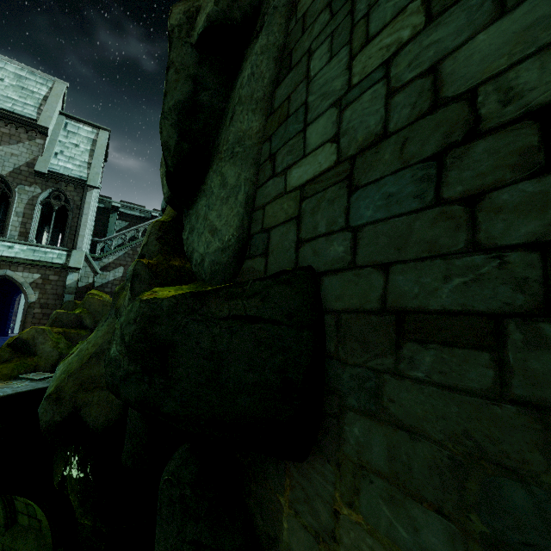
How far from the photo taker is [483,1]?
215cm

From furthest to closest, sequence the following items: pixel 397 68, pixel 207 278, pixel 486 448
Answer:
1. pixel 207 278
2. pixel 397 68
3. pixel 486 448

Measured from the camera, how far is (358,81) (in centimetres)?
320

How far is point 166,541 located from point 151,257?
6940mm

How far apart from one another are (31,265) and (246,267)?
2094cm

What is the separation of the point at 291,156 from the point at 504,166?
288cm

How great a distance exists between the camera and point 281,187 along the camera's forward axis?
4.32 meters

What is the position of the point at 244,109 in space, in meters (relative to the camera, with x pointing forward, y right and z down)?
(5.48, -0.61, -3.29)

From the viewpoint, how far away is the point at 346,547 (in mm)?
2441

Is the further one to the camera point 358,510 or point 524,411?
point 358,510

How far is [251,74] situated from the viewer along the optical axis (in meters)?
5.38

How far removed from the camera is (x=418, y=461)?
2.05 meters

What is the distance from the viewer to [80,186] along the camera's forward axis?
69.2 feet

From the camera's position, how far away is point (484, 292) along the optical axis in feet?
6.10

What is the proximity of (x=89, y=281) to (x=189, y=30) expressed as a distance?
64.7 ft

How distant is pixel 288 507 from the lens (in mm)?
3125

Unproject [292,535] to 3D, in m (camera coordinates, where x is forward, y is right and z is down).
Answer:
(3.02, 0.18, 2.85)

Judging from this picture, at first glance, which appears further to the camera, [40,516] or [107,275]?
[107,275]

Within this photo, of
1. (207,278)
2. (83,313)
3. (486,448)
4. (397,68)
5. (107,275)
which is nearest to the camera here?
(486,448)

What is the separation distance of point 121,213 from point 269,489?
27206 mm

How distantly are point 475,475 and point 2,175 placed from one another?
89.1 ft

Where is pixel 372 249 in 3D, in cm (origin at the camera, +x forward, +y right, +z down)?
(268, 94, -26)

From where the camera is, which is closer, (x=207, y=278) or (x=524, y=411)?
(x=524, y=411)
